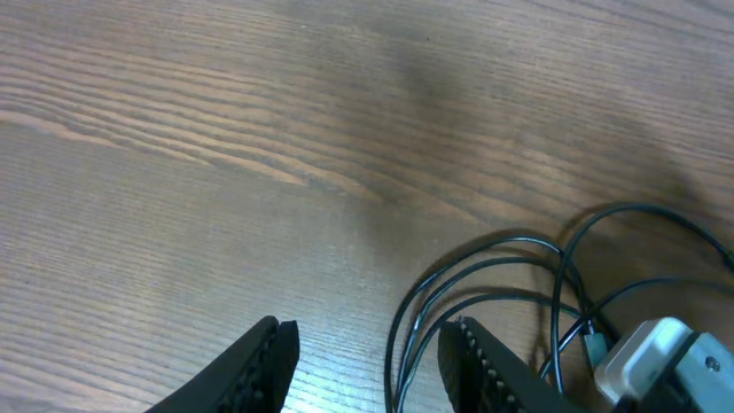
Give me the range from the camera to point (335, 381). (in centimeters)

Around 26.3 cm.

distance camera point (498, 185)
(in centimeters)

The camera is 28.8 cm from point (498, 185).

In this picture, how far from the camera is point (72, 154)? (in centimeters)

It's roughly 29.7 cm from the lens.

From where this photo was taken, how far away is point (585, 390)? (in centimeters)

25.9 cm.

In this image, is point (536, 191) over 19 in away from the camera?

no

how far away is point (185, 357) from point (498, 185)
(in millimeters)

The distance is about 265 mm.

